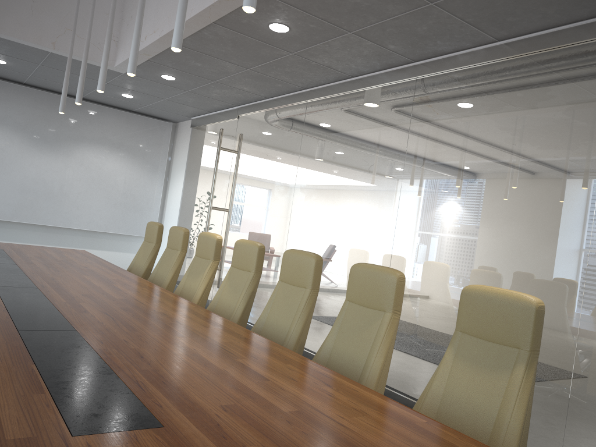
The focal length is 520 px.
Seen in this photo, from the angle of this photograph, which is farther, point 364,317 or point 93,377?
point 364,317

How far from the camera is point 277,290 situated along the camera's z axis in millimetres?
3923

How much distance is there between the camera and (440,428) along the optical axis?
1908 mm

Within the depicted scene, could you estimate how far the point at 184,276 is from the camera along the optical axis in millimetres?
5220

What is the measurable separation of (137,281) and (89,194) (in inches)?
248

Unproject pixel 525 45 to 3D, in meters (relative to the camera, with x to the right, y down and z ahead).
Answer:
(1.97, -1.54, 4.47)

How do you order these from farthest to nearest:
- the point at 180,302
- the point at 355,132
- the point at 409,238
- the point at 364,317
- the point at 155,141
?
the point at 155,141, the point at 355,132, the point at 409,238, the point at 180,302, the point at 364,317

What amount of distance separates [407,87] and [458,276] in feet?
7.08

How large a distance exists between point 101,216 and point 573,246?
28.8ft

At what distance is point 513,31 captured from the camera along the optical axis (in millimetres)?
4427

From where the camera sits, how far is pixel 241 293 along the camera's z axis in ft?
14.0

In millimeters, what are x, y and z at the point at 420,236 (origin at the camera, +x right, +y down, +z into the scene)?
(1230, 131, 5182)

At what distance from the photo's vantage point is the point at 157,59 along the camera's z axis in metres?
6.75

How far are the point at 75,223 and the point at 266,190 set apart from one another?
4.53 metres

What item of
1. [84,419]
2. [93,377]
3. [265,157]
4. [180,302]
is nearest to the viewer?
[84,419]

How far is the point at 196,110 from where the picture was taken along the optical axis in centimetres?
964

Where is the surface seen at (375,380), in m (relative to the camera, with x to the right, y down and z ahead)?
(0.43, 0.87, 2.86)

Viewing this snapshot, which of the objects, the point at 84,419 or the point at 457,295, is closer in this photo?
the point at 84,419

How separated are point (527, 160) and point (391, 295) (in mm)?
2145

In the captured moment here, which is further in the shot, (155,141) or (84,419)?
(155,141)

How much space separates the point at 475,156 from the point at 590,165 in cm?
105

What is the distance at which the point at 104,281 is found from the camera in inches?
168

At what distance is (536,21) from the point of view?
13.7ft
